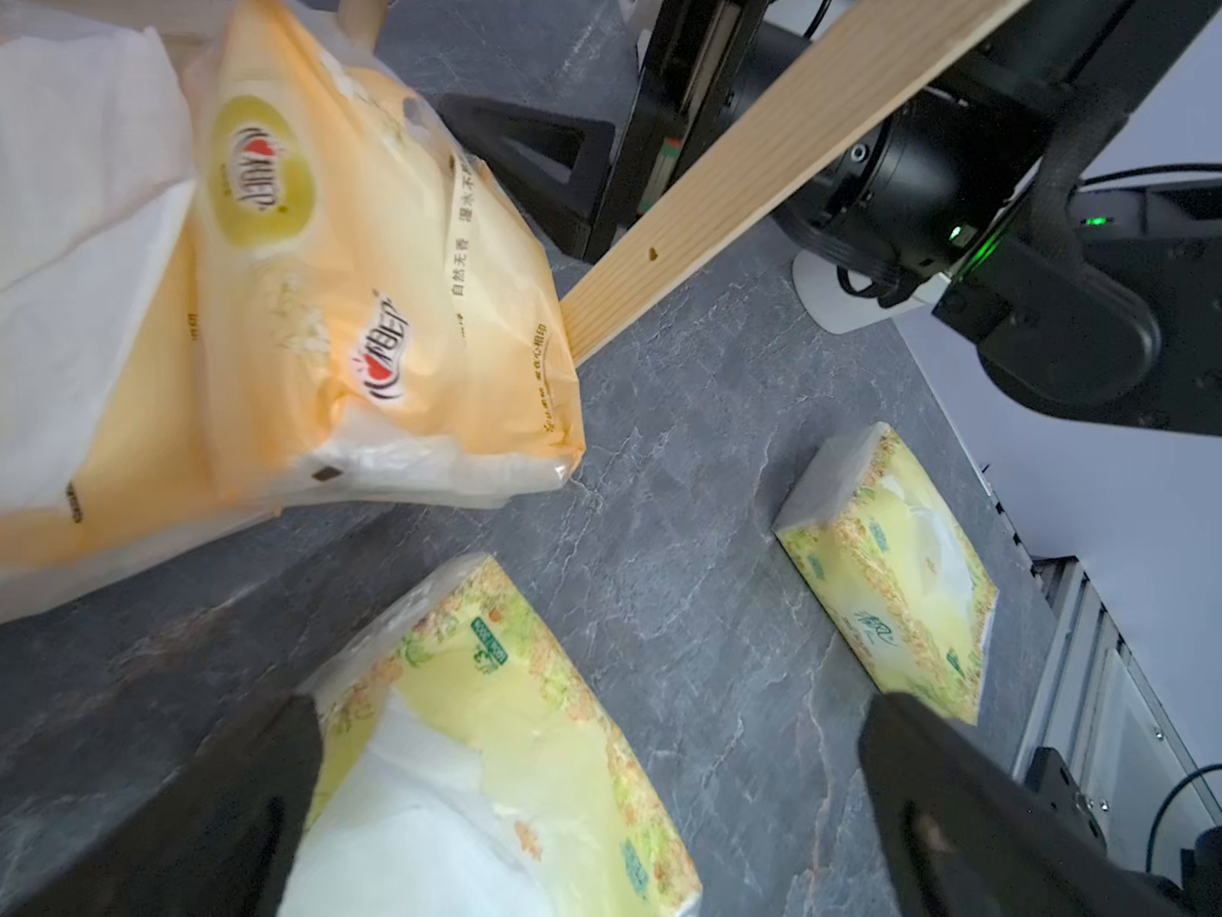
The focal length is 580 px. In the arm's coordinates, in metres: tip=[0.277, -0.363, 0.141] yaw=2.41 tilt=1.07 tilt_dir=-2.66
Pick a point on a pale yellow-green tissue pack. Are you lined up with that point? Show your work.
Pale yellow-green tissue pack: at (867, 529)
Going straight down, the gripper lands at: (425, 728)
Error right in the picture ≈ 0.218 m
Error up in the picture ≈ 0.082 m
Picture right, in the arm's axes = (cos(yaw), sin(yaw)) = (cos(2.41), sin(2.41)) = (-0.744, 0.668)
Picture up, in the arm's axes = (-sin(yaw), cos(yaw)) = (-0.668, -0.744)
Move = error right × picture right + error up × picture up = 0.218 × (-0.744, 0.668) + 0.082 × (-0.668, -0.744) = (-0.217, 0.085) m
Goal = tip + move = (0.277, -0.363) + (-0.217, 0.085) = (0.060, -0.278) m
Length of the move = √((-0.217)² + 0.085²) = 0.233 m
Lined up (within 0.02 m)? 0.233 ≥ 0.02, so no
